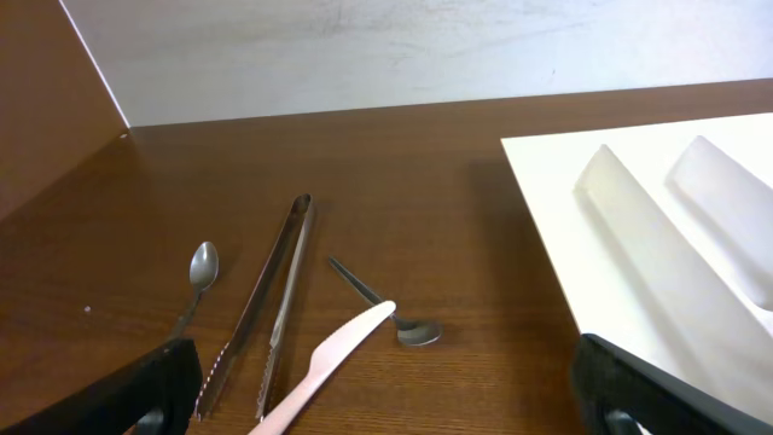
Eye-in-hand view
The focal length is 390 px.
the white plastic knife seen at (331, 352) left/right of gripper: Left
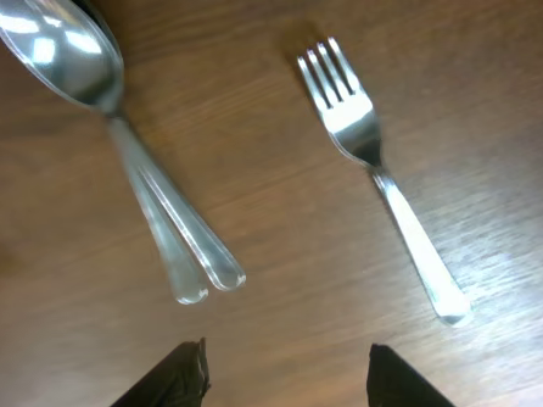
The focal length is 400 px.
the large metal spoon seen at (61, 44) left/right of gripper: Left
